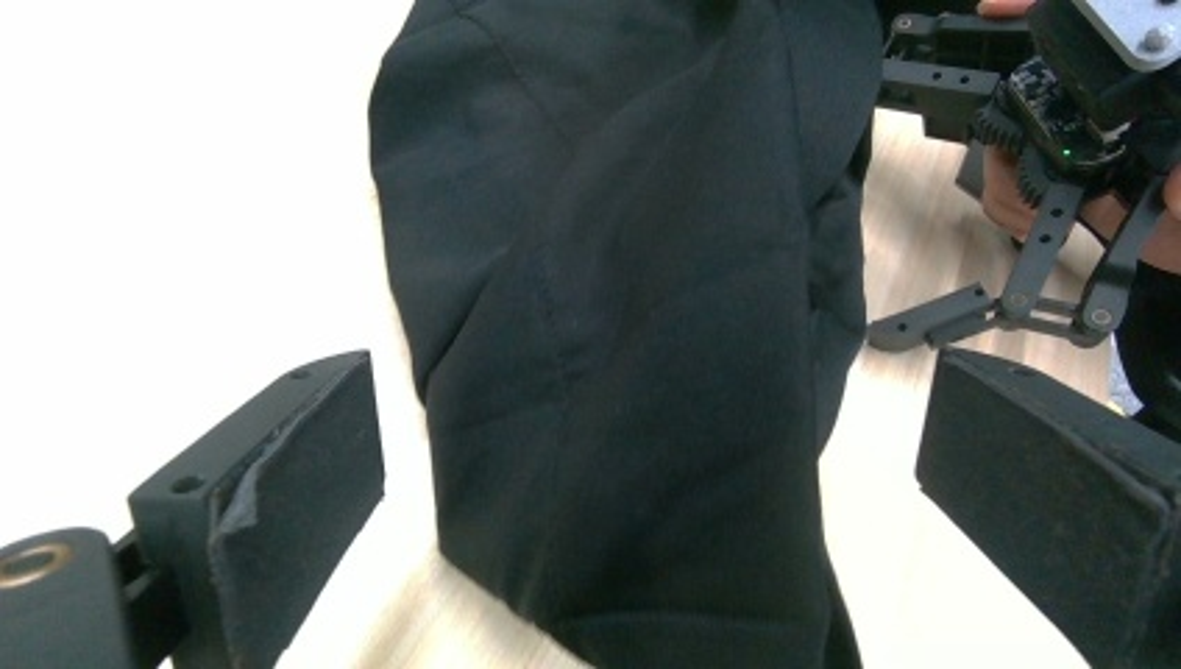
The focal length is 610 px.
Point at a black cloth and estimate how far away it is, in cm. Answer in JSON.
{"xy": [628, 321], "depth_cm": 12.3}
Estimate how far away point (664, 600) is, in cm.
10.0
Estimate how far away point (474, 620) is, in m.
0.151
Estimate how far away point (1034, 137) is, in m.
0.214
